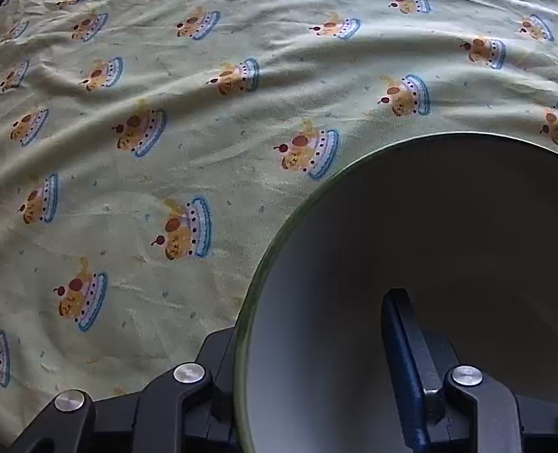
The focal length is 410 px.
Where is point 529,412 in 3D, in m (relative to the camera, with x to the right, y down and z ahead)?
(0.051, 0.041, 0.067)

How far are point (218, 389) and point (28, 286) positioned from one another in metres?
0.213

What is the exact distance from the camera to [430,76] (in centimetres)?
25.6

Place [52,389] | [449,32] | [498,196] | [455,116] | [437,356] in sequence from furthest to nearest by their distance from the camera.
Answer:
[449,32], [455,116], [52,389], [498,196], [437,356]

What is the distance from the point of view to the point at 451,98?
24.8cm

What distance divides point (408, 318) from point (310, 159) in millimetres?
155

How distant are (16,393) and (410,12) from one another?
0.404m

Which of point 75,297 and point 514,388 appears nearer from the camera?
point 514,388

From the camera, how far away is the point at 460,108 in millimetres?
246

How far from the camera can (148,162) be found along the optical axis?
25.3cm

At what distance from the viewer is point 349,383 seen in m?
0.112

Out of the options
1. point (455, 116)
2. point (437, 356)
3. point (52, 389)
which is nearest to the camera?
point (437, 356)

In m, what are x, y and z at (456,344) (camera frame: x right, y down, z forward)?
(0.057, 0.040, 0.120)

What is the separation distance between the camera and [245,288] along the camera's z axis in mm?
215

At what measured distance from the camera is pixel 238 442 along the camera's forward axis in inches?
2.92

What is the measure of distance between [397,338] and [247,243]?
0.138 meters

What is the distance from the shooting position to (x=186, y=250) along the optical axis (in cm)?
22.8

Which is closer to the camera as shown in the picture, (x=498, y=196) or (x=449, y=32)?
(x=498, y=196)

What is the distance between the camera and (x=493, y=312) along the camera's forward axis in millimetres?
117

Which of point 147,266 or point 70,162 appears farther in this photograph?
point 70,162

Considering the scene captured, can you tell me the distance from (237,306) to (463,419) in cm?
15.4

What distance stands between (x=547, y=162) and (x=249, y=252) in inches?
6.23

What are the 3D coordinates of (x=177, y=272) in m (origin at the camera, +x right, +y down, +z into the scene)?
(-0.058, 0.026, 0.224)
